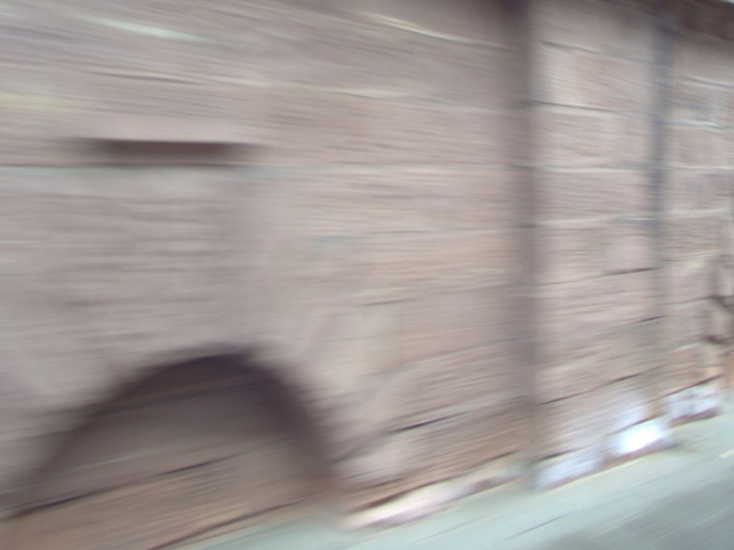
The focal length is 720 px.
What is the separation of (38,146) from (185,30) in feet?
2.15

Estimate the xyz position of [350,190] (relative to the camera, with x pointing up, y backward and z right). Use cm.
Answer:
(35, -309, -7)

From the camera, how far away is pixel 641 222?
13.4ft

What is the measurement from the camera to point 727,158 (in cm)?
502

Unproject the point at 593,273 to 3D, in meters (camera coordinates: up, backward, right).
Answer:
(0.01, -3.85, 1.23)

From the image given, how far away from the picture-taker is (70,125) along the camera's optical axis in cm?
242

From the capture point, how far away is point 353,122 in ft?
10.1

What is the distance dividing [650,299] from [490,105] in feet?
5.07

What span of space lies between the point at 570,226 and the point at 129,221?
7.25ft

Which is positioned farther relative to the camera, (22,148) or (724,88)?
(724,88)

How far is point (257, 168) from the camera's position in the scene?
281 cm

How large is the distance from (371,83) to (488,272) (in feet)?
3.68

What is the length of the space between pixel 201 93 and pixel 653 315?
9.54ft

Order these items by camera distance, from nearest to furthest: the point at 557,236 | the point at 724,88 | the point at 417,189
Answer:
the point at 417,189 < the point at 557,236 < the point at 724,88

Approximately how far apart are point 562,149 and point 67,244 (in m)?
2.37

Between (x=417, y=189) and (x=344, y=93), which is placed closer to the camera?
(x=344, y=93)

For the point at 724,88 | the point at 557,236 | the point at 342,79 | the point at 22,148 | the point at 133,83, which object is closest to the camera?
the point at 22,148

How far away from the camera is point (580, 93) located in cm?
370

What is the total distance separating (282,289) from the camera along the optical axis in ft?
9.25

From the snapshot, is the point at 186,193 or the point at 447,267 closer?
the point at 186,193

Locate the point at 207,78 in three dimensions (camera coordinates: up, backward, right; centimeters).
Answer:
(71, -268, -59)

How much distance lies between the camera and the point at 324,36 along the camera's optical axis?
2969mm

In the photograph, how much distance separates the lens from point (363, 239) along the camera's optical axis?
3.15 m
